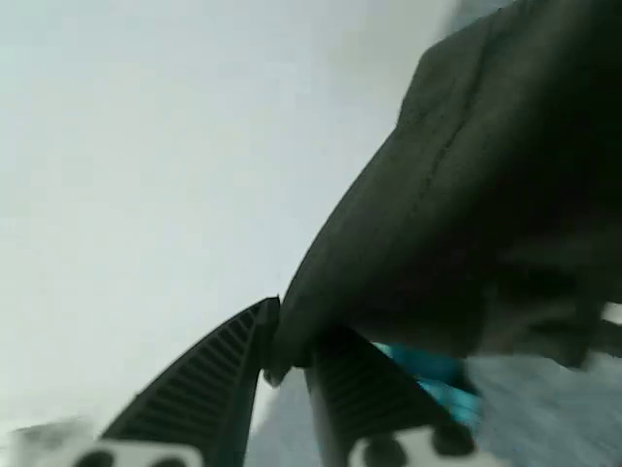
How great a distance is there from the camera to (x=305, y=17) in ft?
1.439

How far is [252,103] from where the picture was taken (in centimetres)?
44.1

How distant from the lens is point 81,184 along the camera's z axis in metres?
0.394

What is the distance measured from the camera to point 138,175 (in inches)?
16.24

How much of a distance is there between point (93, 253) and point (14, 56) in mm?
175

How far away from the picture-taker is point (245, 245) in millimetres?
479

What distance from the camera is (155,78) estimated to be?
0.396m

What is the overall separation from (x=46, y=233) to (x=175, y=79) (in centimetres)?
18.0

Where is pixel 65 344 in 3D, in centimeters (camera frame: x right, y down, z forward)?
(-23.4, 10.6, 42.5)

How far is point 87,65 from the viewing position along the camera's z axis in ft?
1.214

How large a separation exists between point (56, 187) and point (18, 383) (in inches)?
7.57

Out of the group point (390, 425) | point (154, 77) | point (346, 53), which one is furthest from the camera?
point (346, 53)

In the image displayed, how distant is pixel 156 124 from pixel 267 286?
0.210m

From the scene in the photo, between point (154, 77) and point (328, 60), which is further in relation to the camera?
point (328, 60)

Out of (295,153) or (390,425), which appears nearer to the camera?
(390,425)

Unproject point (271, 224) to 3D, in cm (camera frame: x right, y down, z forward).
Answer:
(-4.1, -1.2, 48.6)

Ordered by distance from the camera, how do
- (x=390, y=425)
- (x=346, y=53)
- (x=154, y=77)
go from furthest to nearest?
(x=346, y=53) → (x=154, y=77) → (x=390, y=425)

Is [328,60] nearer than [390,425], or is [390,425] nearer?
[390,425]

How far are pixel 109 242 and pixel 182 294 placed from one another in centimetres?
9.0

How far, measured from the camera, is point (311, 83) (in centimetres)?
45.9

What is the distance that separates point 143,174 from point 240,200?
9.9 cm

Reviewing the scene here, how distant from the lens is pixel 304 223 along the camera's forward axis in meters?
0.498

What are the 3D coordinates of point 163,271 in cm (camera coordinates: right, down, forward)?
(-14.8, 3.8, 44.8)
